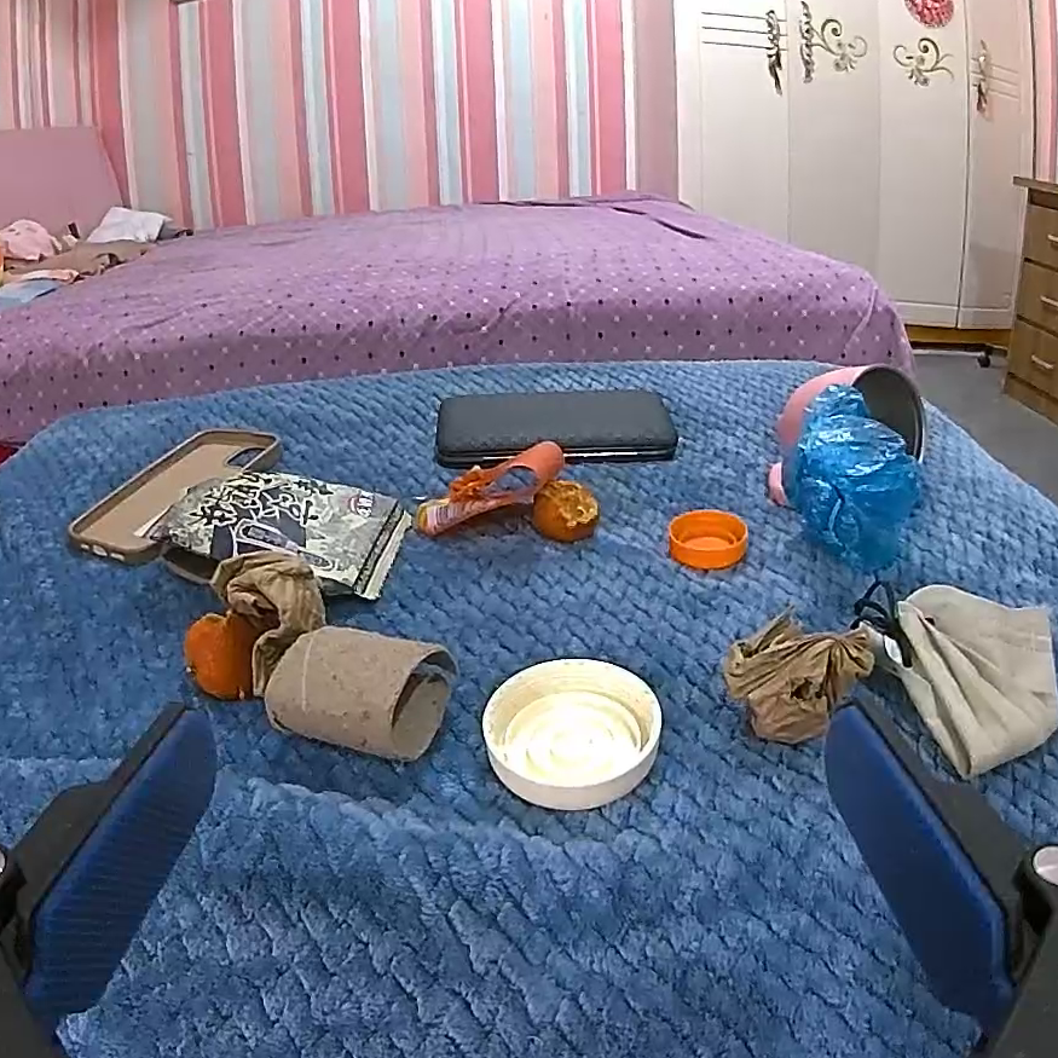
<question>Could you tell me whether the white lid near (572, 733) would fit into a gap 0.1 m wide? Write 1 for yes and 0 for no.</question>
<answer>1</answer>
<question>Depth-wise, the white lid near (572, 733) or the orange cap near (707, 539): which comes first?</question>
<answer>Going with the white lid.</answer>
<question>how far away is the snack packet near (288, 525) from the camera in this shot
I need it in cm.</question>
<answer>35.8 cm, roughly.</answer>
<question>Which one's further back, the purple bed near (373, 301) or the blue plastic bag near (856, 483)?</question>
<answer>Probably the purple bed.</answer>
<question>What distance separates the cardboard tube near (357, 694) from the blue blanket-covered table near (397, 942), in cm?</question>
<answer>I get 8.5 cm.</answer>
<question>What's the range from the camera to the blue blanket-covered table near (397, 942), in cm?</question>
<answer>That's 18.5 cm.</answer>
